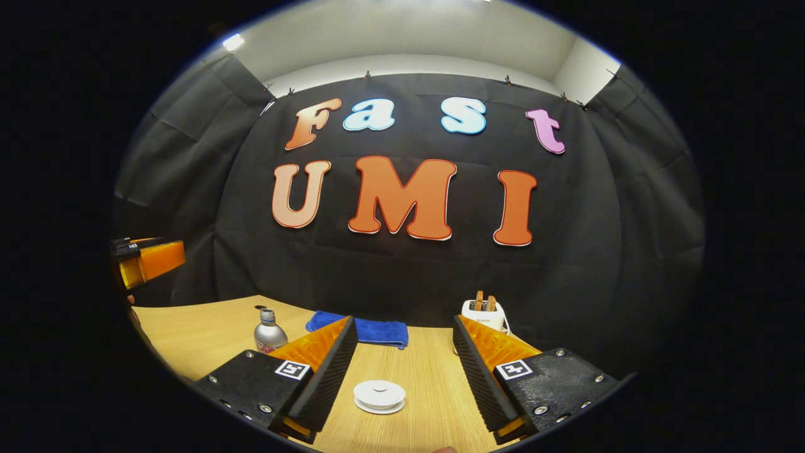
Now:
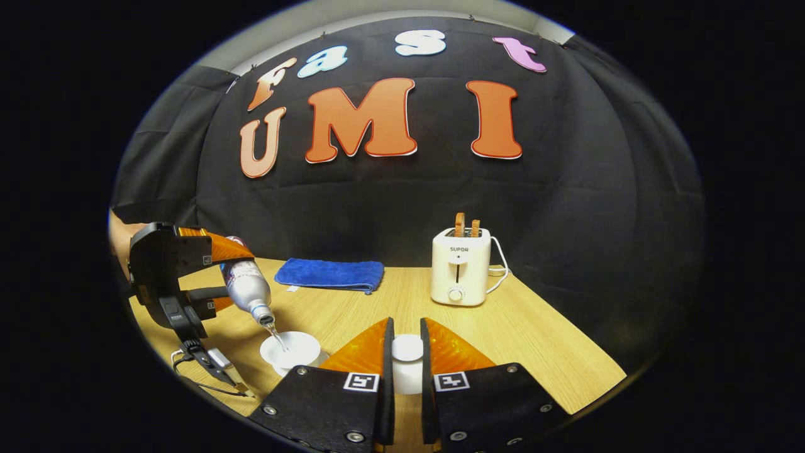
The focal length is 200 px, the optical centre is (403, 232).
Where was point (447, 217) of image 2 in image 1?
[464, 291]
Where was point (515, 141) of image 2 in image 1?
[528, 230]
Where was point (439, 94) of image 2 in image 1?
[475, 181]
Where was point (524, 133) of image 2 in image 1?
[536, 221]
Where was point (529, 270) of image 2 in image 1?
[525, 329]
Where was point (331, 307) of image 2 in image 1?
[371, 361]
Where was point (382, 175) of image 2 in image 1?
[417, 252]
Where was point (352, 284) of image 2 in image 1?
[387, 340]
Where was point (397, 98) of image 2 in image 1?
[440, 184]
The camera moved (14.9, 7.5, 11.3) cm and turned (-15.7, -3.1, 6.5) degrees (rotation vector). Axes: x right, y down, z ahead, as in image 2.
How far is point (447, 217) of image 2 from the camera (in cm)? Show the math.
Same point in image 1: (464, 291)
Lens distortion: too large to triangulate
Depth ≈ 59.3 cm
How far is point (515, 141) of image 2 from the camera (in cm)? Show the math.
Same point in image 1: (528, 230)
Lens distortion: too large to triangulate
Depth ≈ 47.4 cm
